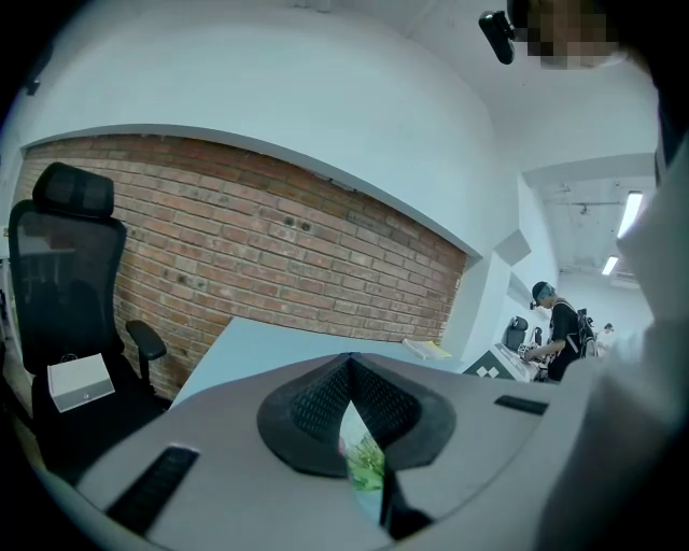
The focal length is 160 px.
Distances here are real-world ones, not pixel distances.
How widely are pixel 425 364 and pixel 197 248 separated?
113.2 centimetres

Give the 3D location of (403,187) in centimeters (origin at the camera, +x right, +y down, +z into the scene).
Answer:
(24.0, -36.6, 63.1)

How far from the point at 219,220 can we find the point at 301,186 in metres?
0.370

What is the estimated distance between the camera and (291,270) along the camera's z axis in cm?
65.9

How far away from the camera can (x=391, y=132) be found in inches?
22.88

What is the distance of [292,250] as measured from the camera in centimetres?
65.2

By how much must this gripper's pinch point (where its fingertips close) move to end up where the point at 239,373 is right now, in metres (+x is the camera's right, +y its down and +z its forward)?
(-0.275, 0.198, 0.212)

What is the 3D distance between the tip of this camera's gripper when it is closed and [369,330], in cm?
75.8

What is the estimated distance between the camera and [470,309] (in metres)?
0.893

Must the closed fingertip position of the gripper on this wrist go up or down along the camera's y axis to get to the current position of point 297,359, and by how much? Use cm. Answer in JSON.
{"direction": "down", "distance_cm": 22.7}

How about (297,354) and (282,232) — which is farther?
(282,232)

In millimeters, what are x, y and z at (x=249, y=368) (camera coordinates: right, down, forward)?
(-258, 254, 355)

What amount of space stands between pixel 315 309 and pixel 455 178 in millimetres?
1021

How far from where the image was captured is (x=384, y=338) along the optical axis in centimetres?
85.3

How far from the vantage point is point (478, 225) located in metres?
0.836

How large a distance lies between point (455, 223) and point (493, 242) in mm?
389

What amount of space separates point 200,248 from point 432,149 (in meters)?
1.173

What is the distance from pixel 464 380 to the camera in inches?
2.45

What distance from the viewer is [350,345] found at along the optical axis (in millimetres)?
694

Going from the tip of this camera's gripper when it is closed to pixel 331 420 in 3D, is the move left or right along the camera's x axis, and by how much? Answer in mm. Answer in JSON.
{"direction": "left", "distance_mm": 17}

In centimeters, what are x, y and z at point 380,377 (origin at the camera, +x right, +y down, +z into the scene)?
(1.7, 5.5, 7.5)

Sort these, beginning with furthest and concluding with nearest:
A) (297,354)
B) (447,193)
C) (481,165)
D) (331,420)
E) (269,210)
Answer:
(481,165) → (447,193) → (269,210) → (297,354) → (331,420)

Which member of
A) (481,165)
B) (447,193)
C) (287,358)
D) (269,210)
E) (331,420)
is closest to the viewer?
(331,420)

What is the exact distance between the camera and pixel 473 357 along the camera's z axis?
891 mm

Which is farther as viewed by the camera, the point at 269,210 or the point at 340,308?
the point at 340,308

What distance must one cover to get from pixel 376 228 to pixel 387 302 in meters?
0.385

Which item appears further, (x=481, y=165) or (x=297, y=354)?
(x=481, y=165)
